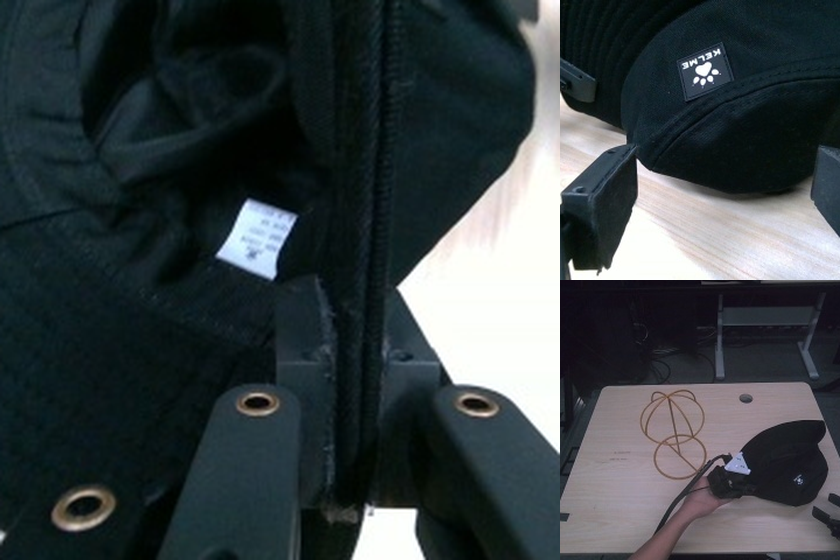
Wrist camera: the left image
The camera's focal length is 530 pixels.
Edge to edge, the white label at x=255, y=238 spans 2 centimeters.
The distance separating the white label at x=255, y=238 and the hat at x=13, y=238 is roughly 8 centimeters.
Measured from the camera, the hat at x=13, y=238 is 18 centimeters away.
